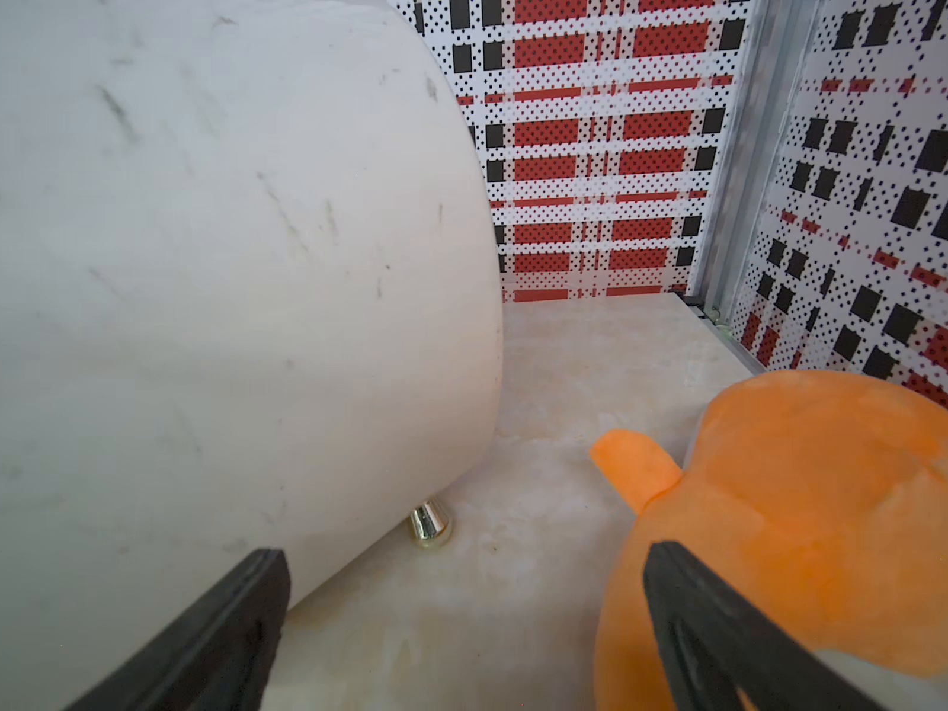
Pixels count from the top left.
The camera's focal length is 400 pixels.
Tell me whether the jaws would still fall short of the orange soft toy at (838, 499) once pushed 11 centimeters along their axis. no
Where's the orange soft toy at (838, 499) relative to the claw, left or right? right
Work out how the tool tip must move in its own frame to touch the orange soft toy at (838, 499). right by 13.9 centimeters, then down by 2.5 centimeters, then forward by 4.8 centimeters
